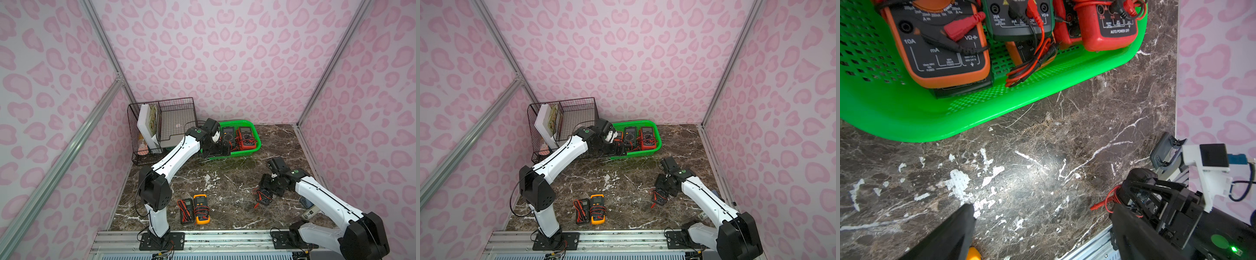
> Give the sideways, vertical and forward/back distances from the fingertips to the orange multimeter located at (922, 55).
11.0 cm left, 8.5 cm up, 8.5 cm forward
